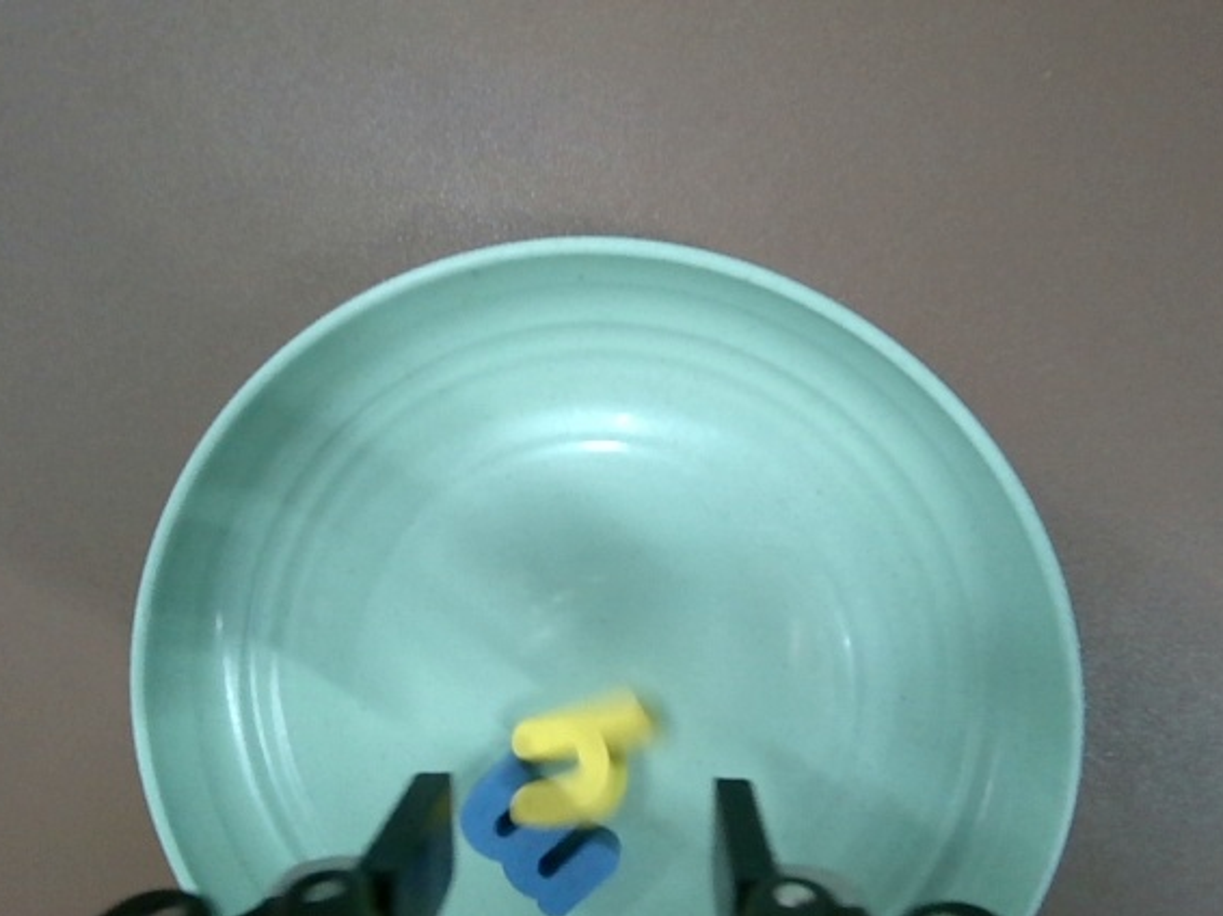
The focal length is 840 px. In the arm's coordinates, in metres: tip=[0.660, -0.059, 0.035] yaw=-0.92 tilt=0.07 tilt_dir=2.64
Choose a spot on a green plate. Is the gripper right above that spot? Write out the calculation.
Green plate: at (843, 519)
Spot straight below the gripper: (593, 797)
Error right in the picture: about 0.055 m
Error up in the picture: about 0.061 m
Picture right, in the arm's axes = (cos(yaw), sin(yaw)) = (cos(-0.92), sin(-0.92)) = (0.606, -0.796)
Picture up, in the arm's axes = (-sin(yaw), cos(yaw)) = (0.796, 0.606)
Move = error right * picture right + error up * picture up = 0.055 * (0.606, -0.796) + 0.061 * (0.796, 0.606) = (0.082, -0.007) m
Target = tip + move = (0.660, -0.059) + (0.082, -0.007) = (0.742, -0.066) m
Distance to move = sqrt(0.082^2 + (-0.007)^2) = 0.082 m
Lined up (within 0.02 m)? 0.082 >= 0.02, so no
